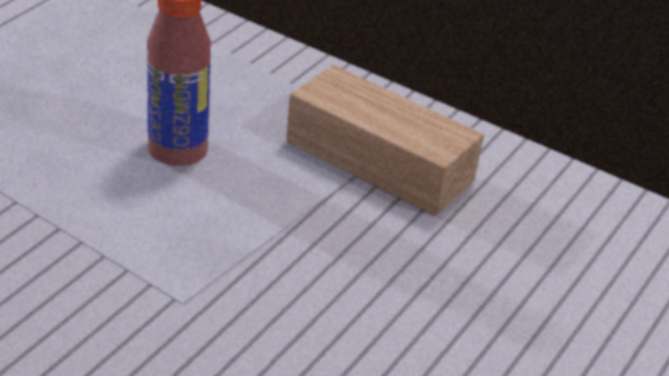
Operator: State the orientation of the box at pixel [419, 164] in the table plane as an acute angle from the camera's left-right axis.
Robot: 35°
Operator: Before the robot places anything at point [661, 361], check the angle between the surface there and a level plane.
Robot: 0°
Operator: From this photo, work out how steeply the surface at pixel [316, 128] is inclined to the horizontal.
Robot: 90°
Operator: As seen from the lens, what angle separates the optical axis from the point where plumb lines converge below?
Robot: 53°
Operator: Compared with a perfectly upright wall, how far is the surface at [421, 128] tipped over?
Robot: 90°
